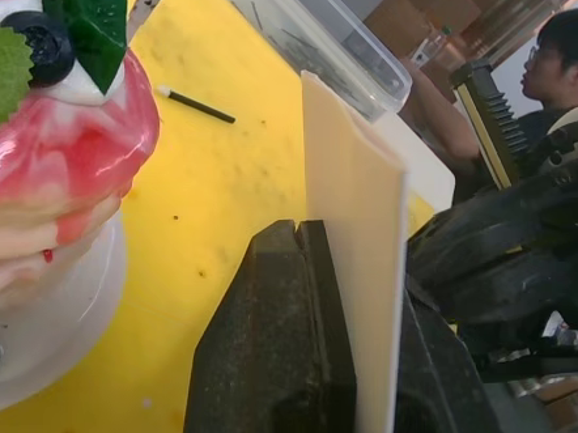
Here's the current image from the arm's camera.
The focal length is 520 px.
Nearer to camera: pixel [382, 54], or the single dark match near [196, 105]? the single dark match near [196, 105]
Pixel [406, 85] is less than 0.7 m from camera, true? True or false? true
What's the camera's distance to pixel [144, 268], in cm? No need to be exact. about 19 cm
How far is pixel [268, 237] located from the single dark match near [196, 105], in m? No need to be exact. about 0.21 m
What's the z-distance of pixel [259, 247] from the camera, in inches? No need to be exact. about 3 in
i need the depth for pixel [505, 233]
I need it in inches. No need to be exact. about 5 in
